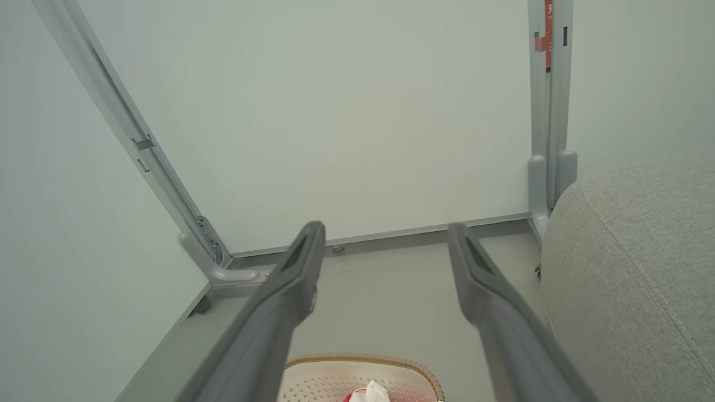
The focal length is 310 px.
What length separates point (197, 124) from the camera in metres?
0.814

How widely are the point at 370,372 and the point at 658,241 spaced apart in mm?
411

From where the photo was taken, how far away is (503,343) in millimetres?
66

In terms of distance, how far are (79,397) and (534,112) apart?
1.076 m

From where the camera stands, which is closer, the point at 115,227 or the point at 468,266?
the point at 468,266

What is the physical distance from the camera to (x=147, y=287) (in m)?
0.739

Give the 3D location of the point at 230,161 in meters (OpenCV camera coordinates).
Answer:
(-0.345, -0.108, 0.855)

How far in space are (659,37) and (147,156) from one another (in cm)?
117.2

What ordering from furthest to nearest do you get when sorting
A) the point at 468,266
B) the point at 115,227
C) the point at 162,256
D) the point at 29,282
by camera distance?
the point at 162,256 → the point at 115,227 → the point at 29,282 → the point at 468,266

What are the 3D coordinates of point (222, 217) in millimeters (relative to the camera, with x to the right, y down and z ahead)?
(-414, 50, 964)

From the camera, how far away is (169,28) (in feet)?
2.302

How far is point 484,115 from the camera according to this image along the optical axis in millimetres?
675

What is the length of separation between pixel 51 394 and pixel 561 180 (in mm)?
1104

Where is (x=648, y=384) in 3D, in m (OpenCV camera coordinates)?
(0.229, 0.146, 0.219)

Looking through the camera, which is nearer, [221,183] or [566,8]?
[566,8]

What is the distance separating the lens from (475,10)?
1.912 feet

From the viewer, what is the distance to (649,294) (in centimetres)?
24.6

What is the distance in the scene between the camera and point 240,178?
2.888 ft

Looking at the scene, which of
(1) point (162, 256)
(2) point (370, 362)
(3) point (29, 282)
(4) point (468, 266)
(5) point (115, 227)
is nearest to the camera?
(4) point (468, 266)

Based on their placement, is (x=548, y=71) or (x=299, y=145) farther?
(x=299, y=145)

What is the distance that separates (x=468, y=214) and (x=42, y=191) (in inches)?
35.78

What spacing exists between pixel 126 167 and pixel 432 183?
2.405ft

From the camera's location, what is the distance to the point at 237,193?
90.8cm
